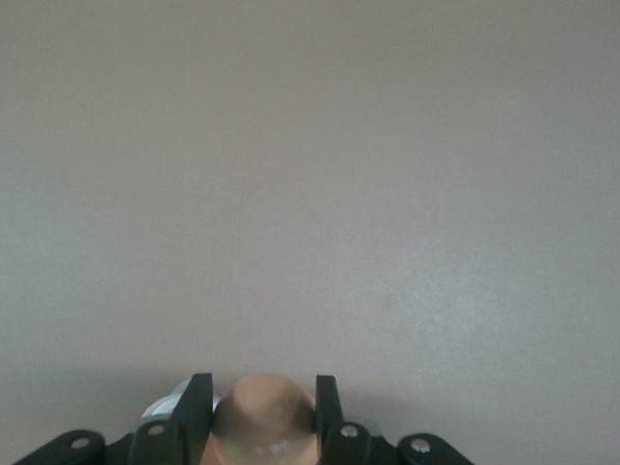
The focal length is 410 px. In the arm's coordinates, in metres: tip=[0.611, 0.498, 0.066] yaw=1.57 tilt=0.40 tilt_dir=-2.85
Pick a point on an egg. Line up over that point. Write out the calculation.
Egg: pixel (264, 429)
Spot straight below the gripper: (266, 399)
Error right in the picture ≈ 0.003 m
Error up in the picture ≈ -0.009 m
Picture right, in the arm's axes = (cos(yaw), sin(yaw)) = (cos(1.57), sin(1.57)) = (0.001, 1.000)
Picture up, in the arm's axes = (-sin(yaw), cos(yaw)) = (-1.000, 0.001)
Move = error right · picture right + error up · picture up = 0.003 · (0.001, 1.000) + (-0.009) · (-1.000, 0.001) = (0.009, 0.003) m
Target = tip + move = (0.611, 0.498) + (0.009, 0.003) = (0.620, 0.501) m
Length of the move = √(0.009² + 0.003²) = 0.009 m
Lined up already (within 0.02 m)? 0.009 < 0.02, so yes
